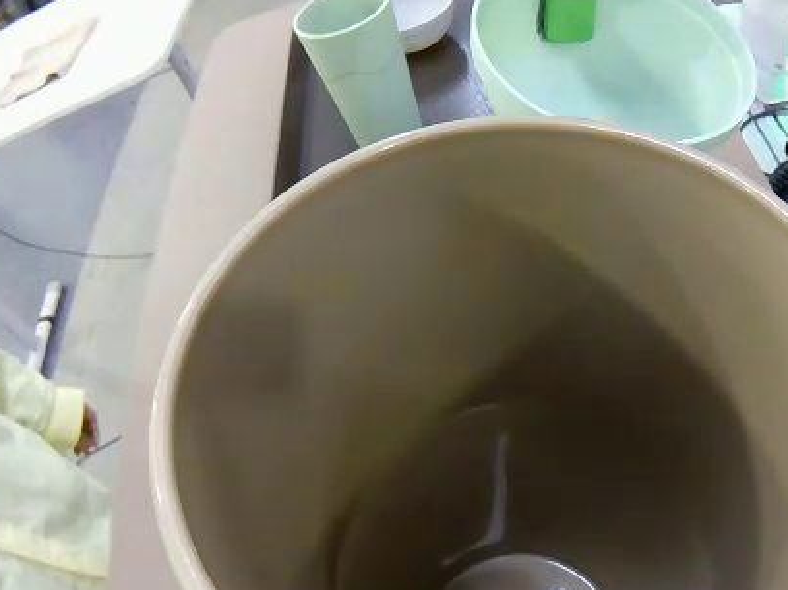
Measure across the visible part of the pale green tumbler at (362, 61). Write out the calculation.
True size ≈ 7.4 cm
Endpoints: (320, 76), (401, 49)
Size in the image = sqrt((401 - 320)^2 + (76 - 49)^2) = 85 px
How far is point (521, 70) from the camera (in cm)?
29.2
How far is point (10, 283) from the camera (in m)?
2.162
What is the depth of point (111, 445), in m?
1.681
